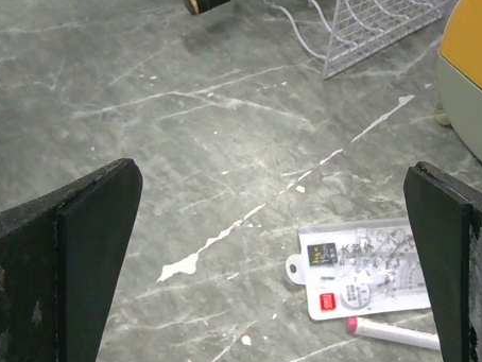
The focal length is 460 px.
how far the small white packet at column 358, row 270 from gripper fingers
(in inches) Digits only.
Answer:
11.3
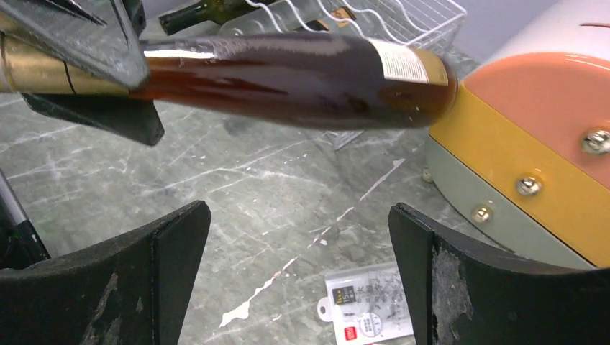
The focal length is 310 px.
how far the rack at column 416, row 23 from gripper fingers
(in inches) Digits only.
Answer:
16.2
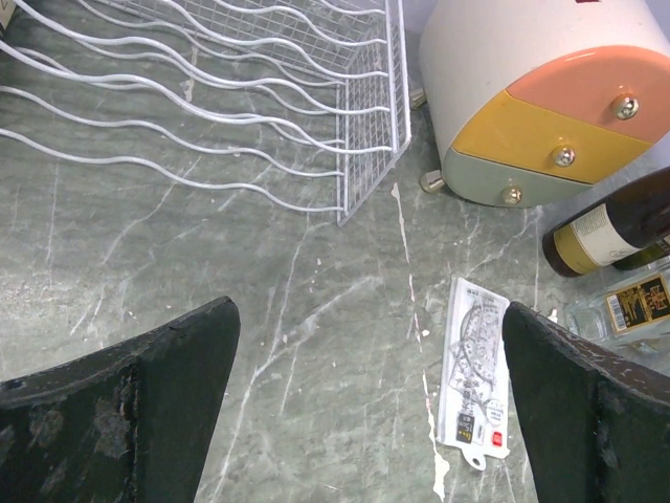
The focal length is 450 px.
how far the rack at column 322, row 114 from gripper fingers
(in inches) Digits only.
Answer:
15.8
